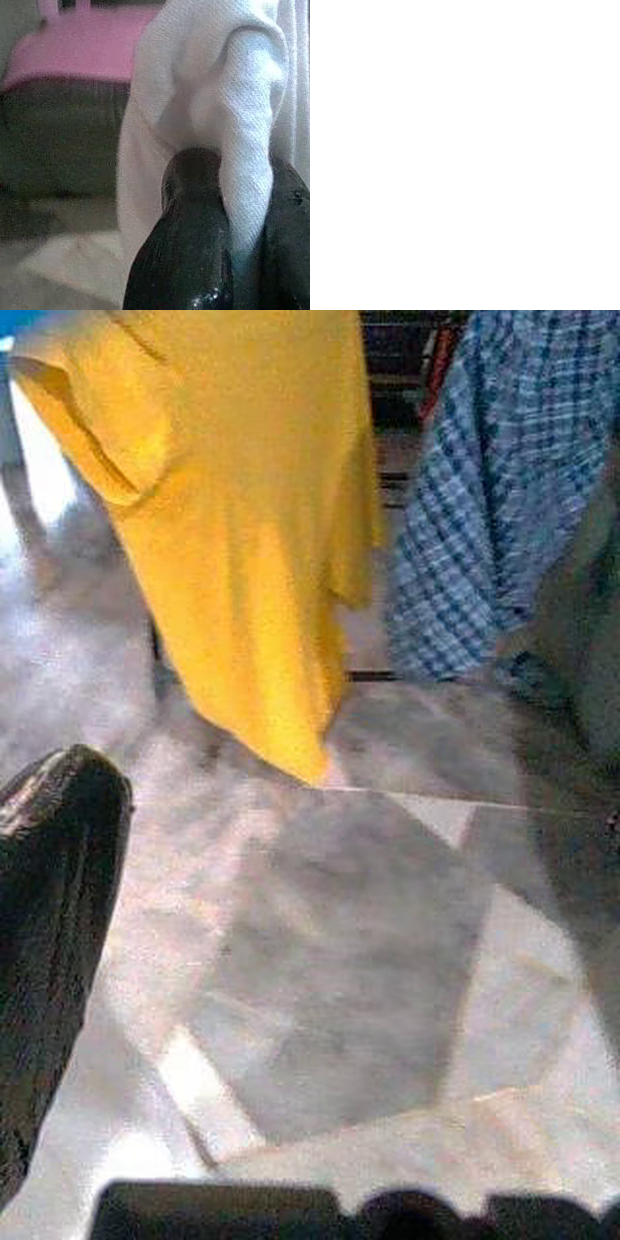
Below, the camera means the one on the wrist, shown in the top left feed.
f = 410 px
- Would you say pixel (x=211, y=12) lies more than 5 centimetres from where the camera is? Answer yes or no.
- yes
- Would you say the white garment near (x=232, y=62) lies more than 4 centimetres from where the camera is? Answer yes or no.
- yes
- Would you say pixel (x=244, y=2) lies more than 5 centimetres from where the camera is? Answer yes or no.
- yes
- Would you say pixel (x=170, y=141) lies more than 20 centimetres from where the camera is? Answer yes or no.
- no
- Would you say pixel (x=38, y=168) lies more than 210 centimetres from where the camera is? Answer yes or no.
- no
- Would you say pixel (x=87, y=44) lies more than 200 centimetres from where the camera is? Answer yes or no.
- no
